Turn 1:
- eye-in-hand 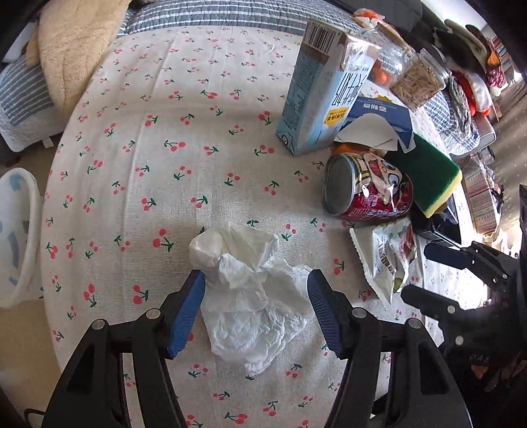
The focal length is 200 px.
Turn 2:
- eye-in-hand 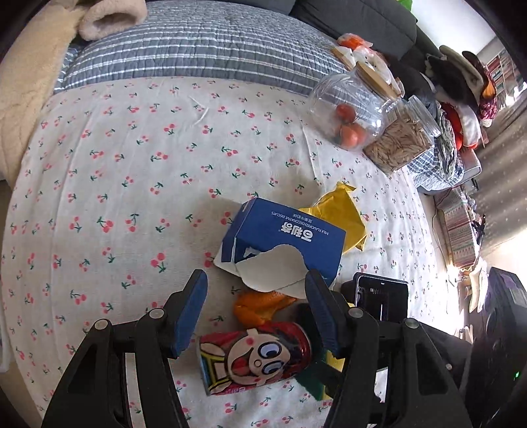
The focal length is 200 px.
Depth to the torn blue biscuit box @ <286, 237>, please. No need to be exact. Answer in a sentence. The image puts the torn blue biscuit box @ <286, 237> at a depth of 17 cm.
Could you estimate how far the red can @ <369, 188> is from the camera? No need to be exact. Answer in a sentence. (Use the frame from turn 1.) The z-distance from the camera to the red can @ <369, 188> is 14 cm.
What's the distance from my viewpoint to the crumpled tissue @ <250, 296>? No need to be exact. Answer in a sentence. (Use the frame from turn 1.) The image puts the crumpled tissue @ <250, 296> at a depth of 12 cm.
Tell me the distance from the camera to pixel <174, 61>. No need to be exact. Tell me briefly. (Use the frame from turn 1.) The distance from the camera to pixel <174, 61> is 19 cm.
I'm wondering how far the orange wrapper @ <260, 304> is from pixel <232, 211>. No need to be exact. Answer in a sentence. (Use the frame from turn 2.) A straight line from pixel <232, 211> to the orange wrapper @ <260, 304> would be 9 cm long.
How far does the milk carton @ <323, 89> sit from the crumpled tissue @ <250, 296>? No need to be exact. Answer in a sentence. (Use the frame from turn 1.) The distance from the crumpled tissue @ <250, 296> to the milk carton @ <323, 89> is 15 cm.
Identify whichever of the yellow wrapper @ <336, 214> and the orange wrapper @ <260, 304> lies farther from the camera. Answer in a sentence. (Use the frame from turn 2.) Looking at the yellow wrapper @ <336, 214> and the orange wrapper @ <260, 304>, the one further back is the yellow wrapper.
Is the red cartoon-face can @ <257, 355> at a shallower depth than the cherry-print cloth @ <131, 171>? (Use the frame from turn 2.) yes
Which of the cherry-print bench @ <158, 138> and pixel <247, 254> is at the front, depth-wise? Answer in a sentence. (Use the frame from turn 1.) In the comparison between the cherry-print bench @ <158, 138> and pixel <247, 254>, the closer to the camera is pixel <247, 254>.
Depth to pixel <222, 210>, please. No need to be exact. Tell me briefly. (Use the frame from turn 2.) The depth of pixel <222, 210> is 20 cm.
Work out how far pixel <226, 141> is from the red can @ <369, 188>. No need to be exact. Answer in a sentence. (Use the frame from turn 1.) The segment joining pixel <226, 141> and the red can @ <369, 188> has a length of 13 cm.
